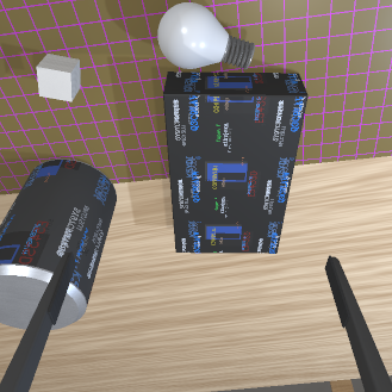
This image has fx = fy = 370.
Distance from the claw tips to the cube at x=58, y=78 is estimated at 6.2 in.
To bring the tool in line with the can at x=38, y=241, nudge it left.
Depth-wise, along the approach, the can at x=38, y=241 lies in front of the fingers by 2.5 in.
